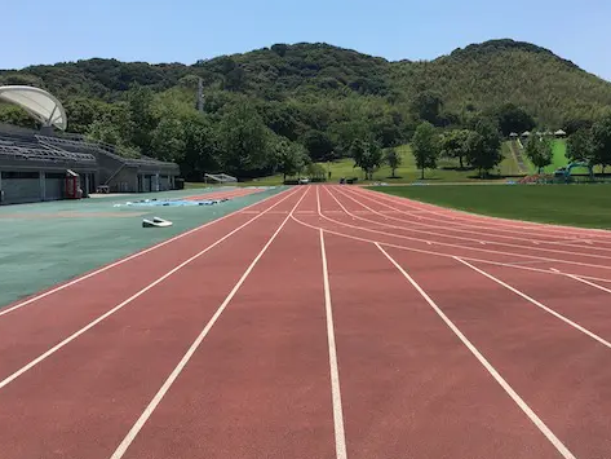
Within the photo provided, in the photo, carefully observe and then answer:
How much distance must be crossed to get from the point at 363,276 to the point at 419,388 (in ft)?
22.9

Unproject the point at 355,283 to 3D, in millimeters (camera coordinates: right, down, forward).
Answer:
(1036, 1113, 12067)

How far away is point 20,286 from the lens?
12115 millimetres

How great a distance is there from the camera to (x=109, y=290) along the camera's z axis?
11692mm

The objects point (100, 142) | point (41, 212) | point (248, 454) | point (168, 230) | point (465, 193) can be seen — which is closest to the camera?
point (248, 454)

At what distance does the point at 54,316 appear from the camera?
9.60 meters

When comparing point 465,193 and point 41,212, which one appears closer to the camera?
point 41,212

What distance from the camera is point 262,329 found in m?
8.60

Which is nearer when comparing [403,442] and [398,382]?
[403,442]

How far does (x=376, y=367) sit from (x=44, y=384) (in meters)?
3.61

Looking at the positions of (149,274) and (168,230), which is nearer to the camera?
(149,274)

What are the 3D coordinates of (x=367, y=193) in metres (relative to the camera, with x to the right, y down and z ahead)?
(6.56, -3.79, 62.25)

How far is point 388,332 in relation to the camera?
822 cm

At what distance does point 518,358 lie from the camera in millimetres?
6931

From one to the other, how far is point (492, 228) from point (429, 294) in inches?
533

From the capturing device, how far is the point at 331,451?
4.72 meters

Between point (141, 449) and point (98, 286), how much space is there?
778cm

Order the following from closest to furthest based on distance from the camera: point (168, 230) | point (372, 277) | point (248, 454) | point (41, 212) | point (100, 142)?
1. point (248, 454)
2. point (372, 277)
3. point (168, 230)
4. point (41, 212)
5. point (100, 142)

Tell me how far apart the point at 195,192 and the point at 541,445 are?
66.6 meters

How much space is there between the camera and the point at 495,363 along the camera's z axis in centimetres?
677

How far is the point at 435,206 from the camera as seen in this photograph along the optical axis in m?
38.4

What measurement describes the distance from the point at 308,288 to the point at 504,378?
18.5ft

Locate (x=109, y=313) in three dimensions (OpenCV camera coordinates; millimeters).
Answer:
(-3165, 1363, 9735)
